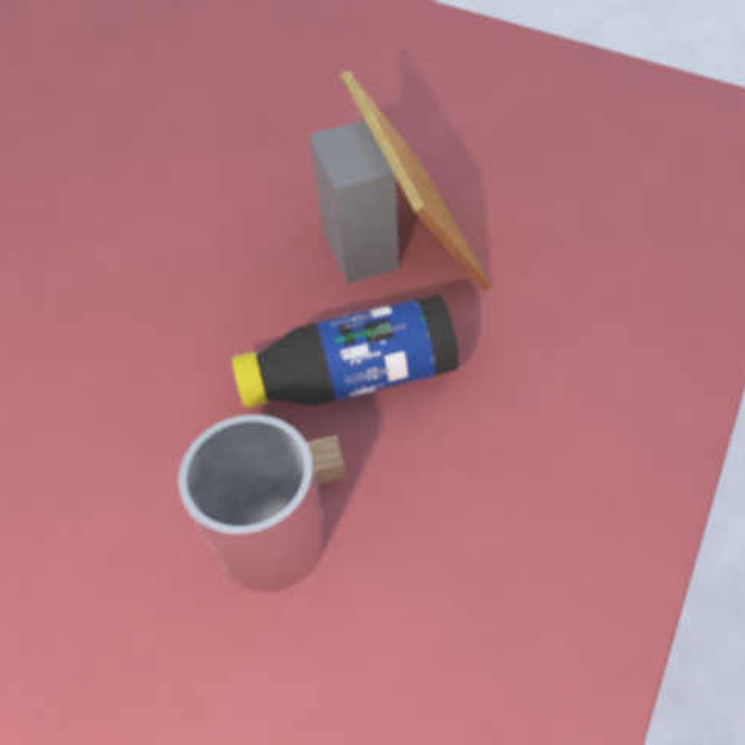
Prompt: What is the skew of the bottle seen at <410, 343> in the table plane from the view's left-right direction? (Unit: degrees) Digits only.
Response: 15

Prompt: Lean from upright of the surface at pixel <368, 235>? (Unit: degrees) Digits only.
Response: 0

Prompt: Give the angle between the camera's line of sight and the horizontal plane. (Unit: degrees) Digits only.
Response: 56

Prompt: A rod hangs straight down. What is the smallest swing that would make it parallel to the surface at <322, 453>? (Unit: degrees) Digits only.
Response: 90

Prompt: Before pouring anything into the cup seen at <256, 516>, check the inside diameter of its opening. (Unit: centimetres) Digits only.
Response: 5.3

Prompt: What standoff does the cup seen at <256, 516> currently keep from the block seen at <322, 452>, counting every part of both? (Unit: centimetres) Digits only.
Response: 0.8

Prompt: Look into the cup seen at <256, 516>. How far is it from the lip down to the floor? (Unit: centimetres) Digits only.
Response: 7.3

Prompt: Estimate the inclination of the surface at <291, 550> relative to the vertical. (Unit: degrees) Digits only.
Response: 1

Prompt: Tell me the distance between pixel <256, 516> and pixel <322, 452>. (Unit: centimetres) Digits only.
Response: 4.8

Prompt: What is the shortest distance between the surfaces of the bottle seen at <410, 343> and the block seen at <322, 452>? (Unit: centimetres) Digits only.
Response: 2.3

